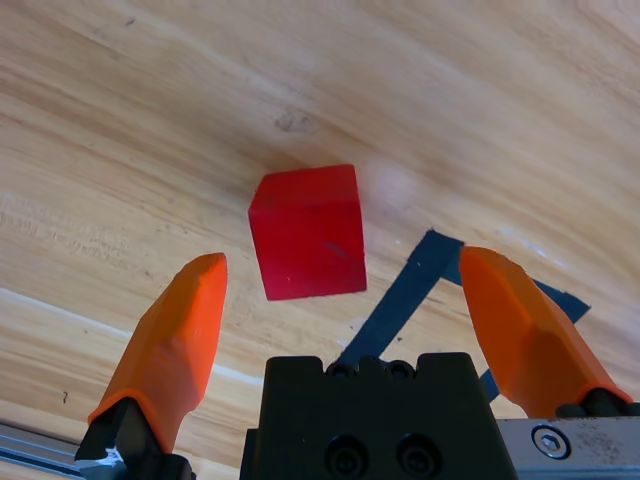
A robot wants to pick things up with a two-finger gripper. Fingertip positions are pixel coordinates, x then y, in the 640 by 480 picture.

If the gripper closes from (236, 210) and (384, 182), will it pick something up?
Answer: Yes

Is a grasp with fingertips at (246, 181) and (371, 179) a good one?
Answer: Yes

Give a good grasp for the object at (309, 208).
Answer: [[241, 226], [384, 212]]

